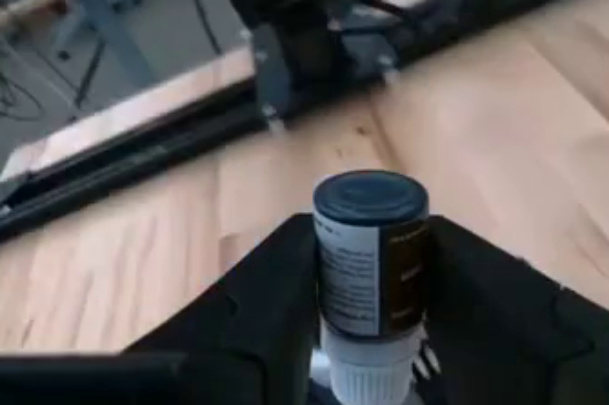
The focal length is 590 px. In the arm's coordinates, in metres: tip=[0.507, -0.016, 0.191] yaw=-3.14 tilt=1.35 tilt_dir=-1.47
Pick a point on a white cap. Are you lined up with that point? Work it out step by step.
White cap: pixel (357, 384)
Going straight down, the gripper lands at: (372, 245)
Gap right in the picture ≈ -0.008 m
Gap up in the picture ≈ -0.020 m
Picture right, in the arm's axes = (cos(yaw), sin(yaw)) = (cos(-3.14), sin(-3.14)) = (-1.000, -0.002)
Picture up, in the arm's axes = (-sin(yaw), cos(yaw)) = (0.002, -1.000)
Move = gap right × picture right + gap up × picture up = -0.008 × (-1.000, -0.002) + (-0.020) × (0.002, -1.000) = (0.008, 0.020) m
Goal = tip + move = (0.507, -0.016) + (0.008, 0.020) = (0.515, 0.004) m
Distance to move = √(0.008² + 0.020²) = 0.022 m
Lined up (within 0.02 m)? 0.022 ≥ 0.02, so no
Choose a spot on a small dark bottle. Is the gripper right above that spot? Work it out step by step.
Small dark bottle: pixel (366, 264)
Going straight down, the gripper lands at: (372, 245)
Gap right in the picture ≈ 0.002 m
Gap up in the picture ≈ -0.015 m
Picture right, in the arm's axes = (cos(yaw), sin(yaw)) = (cos(-3.14), sin(-3.14)) = (-1.000, -0.002)
Picture up, in the arm's axes = (-sin(yaw), cos(yaw)) = (0.002, -1.000)
Move = gap right × picture right + gap up × picture up = 0.002 × (-1.000, -0.002) + (-0.015) × (0.002, -1.000) = (-0.002, 0.015) m
Goal = tip + move = (0.507, -0.016) + (-0.002, 0.015) = (0.505, -0.001) m
Distance to move = √((-0.002)² + 0.015²) = 0.015 m
Lined up (within 0.02 m)? 0.015 < 0.02, so yes
